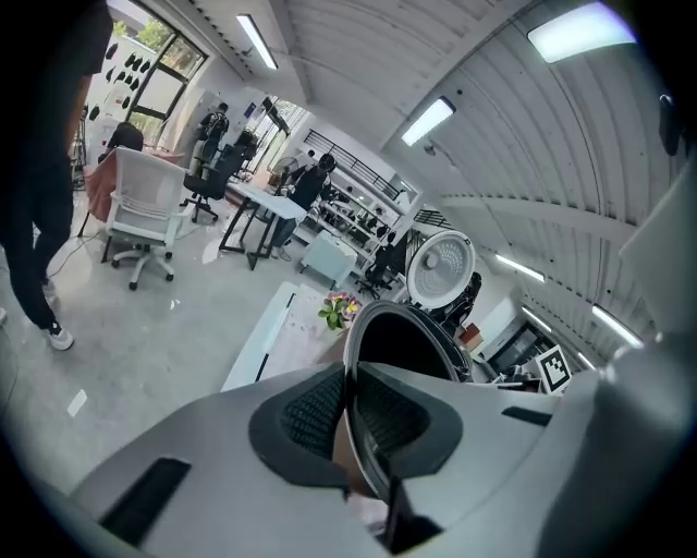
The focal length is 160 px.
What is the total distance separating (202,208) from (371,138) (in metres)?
3.20

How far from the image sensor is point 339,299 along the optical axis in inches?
16.44

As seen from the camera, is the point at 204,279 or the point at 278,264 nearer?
the point at 204,279

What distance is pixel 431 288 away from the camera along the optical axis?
20.53 inches

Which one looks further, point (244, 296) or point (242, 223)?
point (242, 223)

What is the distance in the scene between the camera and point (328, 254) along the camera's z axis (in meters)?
2.22

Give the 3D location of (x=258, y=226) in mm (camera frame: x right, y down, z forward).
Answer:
(-1517, -931, 2555)

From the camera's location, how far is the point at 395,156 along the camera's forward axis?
108.74 inches

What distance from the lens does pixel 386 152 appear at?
108.36 inches

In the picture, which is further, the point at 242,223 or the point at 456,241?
the point at 242,223

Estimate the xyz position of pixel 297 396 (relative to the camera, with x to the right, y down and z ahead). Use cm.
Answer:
(-2.3, 5.3, 6.5)

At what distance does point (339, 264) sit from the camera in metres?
2.28

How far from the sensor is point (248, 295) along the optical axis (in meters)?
1.36

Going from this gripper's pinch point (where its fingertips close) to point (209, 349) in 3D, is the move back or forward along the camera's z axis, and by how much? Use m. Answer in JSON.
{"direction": "forward", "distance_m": 0.688}

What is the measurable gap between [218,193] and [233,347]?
204.2cm

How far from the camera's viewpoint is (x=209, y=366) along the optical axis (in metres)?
0.72

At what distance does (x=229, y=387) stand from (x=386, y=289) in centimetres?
312.6

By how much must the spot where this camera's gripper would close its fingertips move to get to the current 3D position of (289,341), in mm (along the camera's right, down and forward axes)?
(-146, 93, 258)

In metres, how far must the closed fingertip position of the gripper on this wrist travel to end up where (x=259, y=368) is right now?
0.25

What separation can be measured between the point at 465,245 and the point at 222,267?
1848 millimetres

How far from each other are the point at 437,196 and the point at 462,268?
11.407 feet

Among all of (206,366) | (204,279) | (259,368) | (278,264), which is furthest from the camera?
(278,264)

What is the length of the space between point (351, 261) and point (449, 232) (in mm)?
1849

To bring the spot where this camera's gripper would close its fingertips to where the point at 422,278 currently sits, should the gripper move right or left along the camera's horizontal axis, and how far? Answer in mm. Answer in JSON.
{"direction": "right", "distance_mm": 229}

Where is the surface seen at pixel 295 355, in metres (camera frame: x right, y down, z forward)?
(-0.117, 0.172, 0.346)

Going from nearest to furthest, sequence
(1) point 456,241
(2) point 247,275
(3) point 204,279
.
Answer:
1. (1) point 456,241
2. (3) point 204,279
3. (2) point 247,275

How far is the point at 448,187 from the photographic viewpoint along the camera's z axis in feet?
8.45
